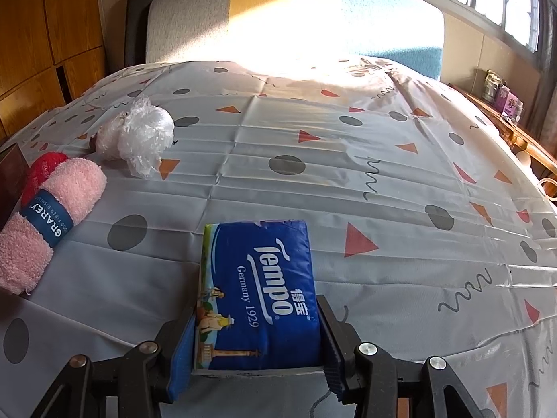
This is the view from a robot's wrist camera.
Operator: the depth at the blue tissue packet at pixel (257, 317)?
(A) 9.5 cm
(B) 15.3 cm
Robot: (A) 9.5 cm
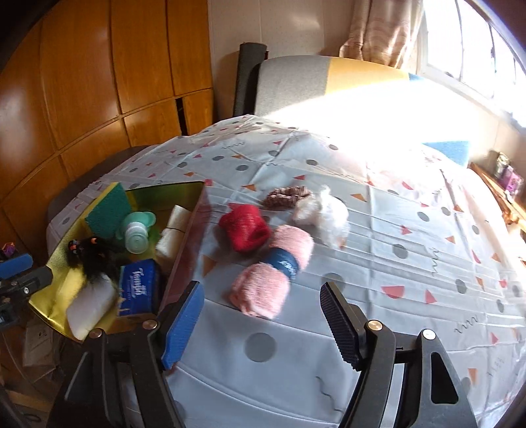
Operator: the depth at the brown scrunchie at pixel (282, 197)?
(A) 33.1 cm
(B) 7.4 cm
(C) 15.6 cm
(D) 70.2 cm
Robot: (A) 33.1 cm
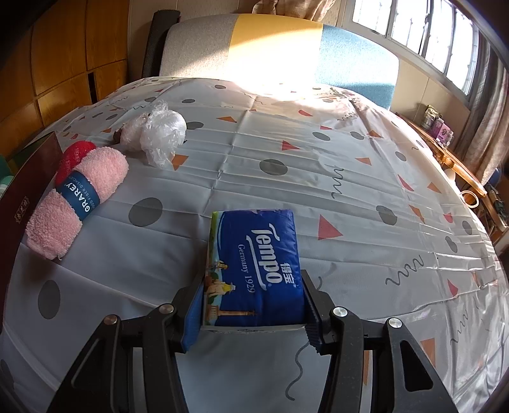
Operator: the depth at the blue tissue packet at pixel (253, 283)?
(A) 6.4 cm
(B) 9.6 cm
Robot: (B) 9.6 cm
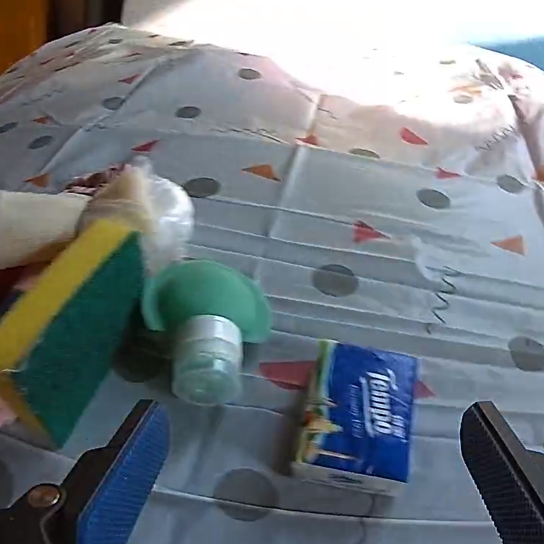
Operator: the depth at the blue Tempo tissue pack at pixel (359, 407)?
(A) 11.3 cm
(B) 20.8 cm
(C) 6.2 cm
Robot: (B) 20.8 cm
